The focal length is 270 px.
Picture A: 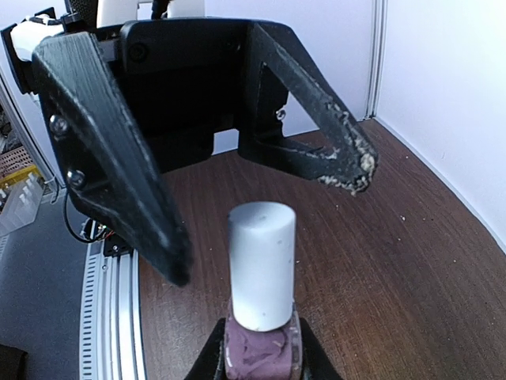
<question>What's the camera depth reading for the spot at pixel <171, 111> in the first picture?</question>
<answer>0.113m</answer>
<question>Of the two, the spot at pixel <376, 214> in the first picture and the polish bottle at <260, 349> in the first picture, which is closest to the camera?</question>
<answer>the polish bottle at <260, 349> in the first picture</answer>
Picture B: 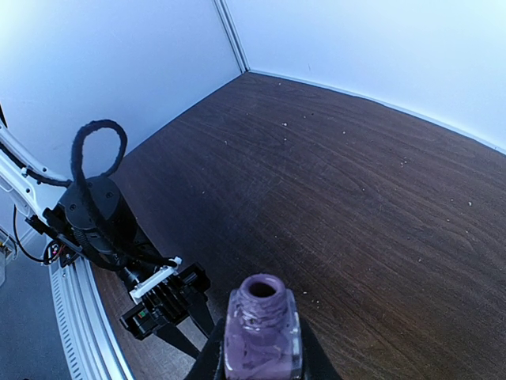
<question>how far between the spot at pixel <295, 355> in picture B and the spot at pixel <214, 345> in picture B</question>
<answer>0.024m</answer>
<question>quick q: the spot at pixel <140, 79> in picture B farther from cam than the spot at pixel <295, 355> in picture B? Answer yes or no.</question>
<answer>yes</answer>
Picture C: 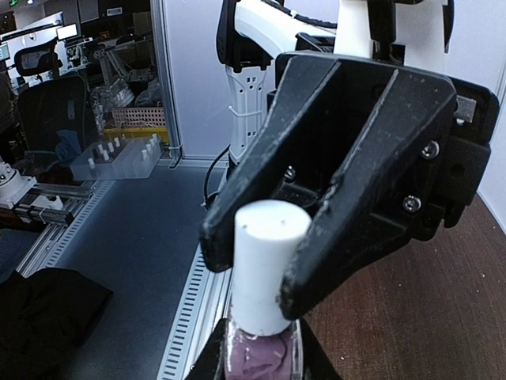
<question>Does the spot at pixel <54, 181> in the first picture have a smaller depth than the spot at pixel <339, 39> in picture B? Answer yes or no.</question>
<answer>no</answer>
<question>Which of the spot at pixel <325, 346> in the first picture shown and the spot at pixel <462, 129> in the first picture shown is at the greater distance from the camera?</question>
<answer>the spot at pixel <462, 129> in the first picture shown</answer>
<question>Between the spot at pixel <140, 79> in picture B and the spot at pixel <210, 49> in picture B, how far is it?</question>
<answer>0.260m</answer>
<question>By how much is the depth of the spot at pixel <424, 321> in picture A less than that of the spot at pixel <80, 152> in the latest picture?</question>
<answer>0.788m</answer>
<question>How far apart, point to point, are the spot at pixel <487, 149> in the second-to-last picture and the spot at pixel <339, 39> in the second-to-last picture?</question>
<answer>0.408m</answer>
